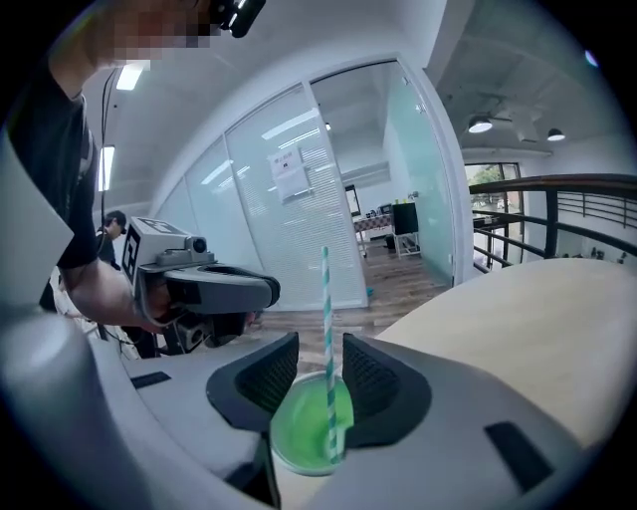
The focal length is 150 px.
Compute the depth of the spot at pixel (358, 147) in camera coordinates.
3.09 metres
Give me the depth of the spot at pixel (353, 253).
1.38 metres
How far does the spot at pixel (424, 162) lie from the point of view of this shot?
1.20 metres
